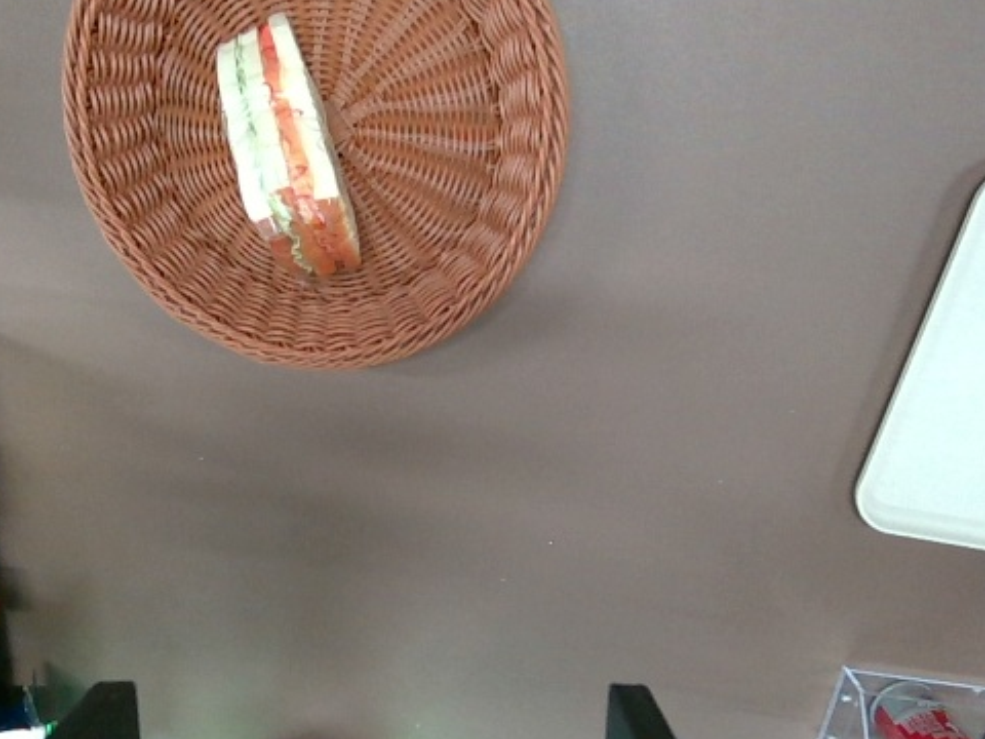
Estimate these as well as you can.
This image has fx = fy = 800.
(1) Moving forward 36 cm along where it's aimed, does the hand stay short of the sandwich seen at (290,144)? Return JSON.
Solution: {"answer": false}
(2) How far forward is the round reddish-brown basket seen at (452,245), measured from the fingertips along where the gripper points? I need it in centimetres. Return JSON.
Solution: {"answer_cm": 37.9}
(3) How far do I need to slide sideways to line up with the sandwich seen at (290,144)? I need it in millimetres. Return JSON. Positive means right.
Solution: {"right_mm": -64}
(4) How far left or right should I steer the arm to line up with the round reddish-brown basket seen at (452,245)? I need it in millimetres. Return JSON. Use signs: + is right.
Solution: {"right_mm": 23}
